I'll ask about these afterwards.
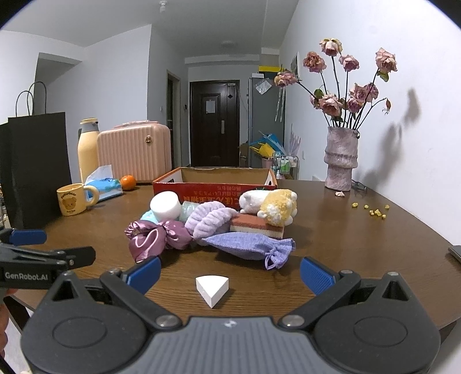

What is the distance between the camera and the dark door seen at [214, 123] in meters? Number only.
4.80

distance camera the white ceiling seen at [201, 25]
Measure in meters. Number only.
2.46

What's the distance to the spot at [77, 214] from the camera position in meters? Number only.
0.52

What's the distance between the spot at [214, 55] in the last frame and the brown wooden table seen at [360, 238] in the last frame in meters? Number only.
4.96

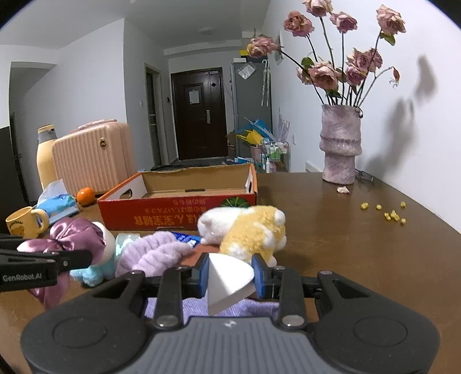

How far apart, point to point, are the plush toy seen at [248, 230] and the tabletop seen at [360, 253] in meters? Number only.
0.21

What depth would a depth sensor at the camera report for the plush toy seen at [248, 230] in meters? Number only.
0.21

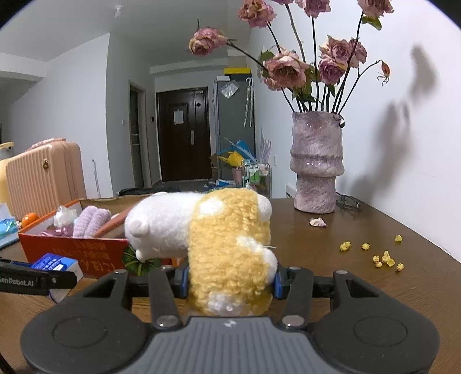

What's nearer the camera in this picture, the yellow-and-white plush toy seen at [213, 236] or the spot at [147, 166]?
yellow-and-white plush toy seen at [213, 236]

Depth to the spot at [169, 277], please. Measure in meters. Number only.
0.10

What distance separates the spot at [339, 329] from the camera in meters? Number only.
0.05

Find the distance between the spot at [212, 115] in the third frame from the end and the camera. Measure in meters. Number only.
4.74

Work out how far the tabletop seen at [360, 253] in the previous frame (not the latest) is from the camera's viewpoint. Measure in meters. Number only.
0.29

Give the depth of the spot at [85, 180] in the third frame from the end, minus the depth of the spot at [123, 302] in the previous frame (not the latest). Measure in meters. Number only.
0.75

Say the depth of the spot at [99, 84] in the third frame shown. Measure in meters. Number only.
2.12

